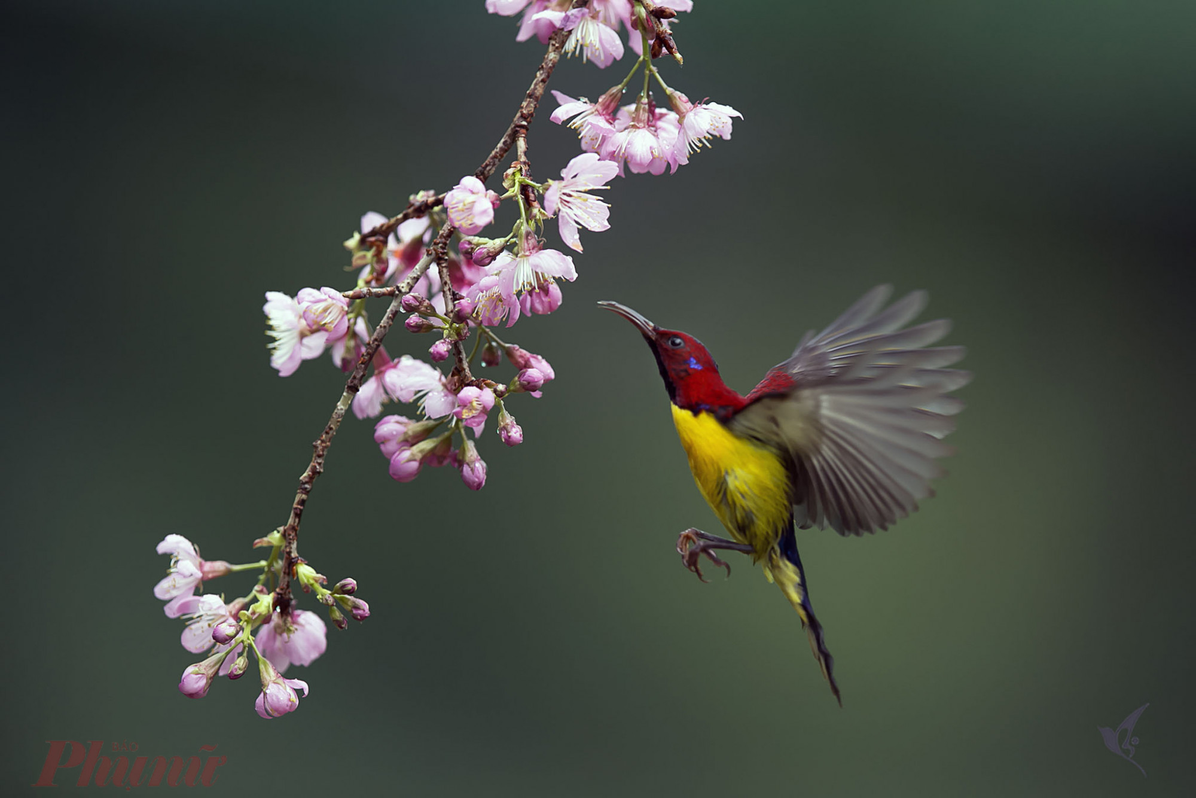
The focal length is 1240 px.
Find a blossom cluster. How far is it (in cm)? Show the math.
Pixel: (250, 623)
Opposite edges: (154, 592), (326, 647)
Size in the image = √((326 − 154)² + (647 − 592)²) = 181 px
True size ≈ 4.9 cm
Depth = focal length × true size / size in the image = 1240 × 4.9 / 181 = 33.6 cm
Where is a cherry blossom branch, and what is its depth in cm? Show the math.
Pixel: (399, 292)
Opposite edges: (280, 608), (576, 0)
Size in the image = √((576 − 280)² + (608 − 0)²) = 676 px
True size ≈ 16.9 cm
Depth = focal length × true size / size in the image = 1240 × 16.9 / 676 = 31.0 cm
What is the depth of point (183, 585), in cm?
34.9
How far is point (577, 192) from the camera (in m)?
0.337
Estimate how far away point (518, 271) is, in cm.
32.8
